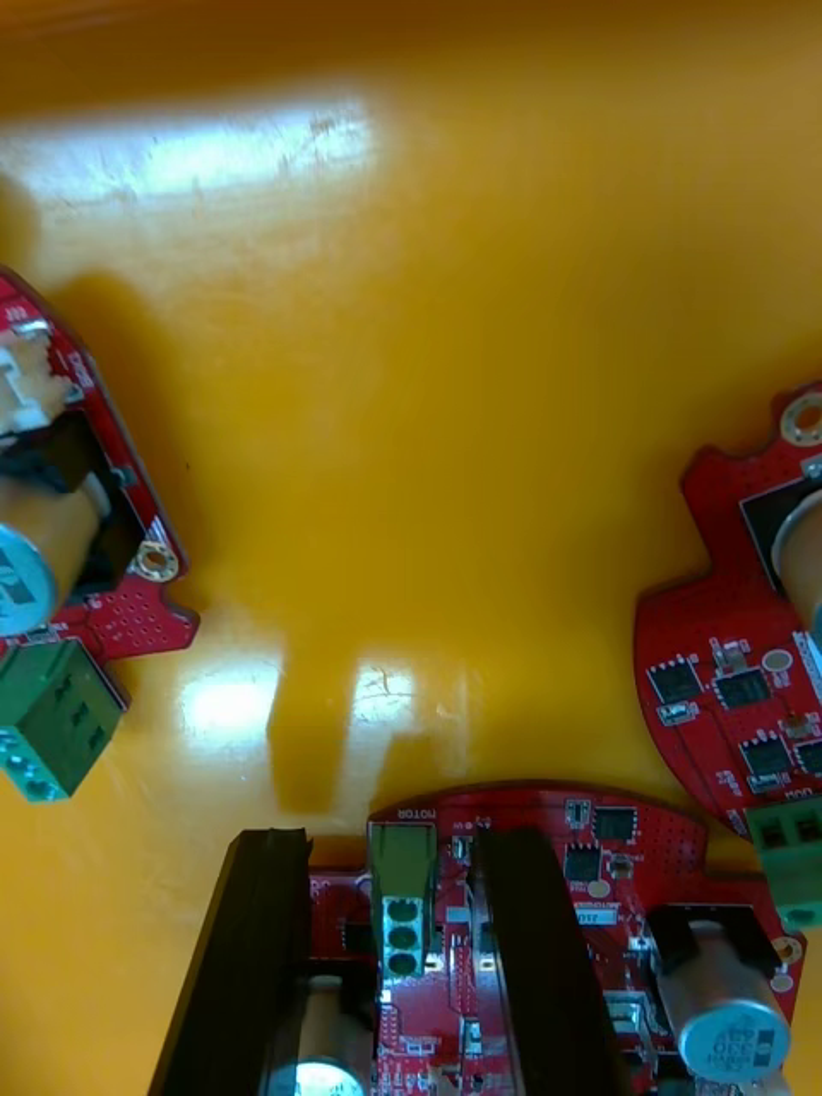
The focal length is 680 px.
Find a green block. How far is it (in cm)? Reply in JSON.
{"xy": [52, 713], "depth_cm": 8.5}
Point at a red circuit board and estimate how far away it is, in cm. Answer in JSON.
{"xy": [740, 613], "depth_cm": 8.6}
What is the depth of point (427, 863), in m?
0.102
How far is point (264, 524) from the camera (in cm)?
8.8
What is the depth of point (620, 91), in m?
0.066
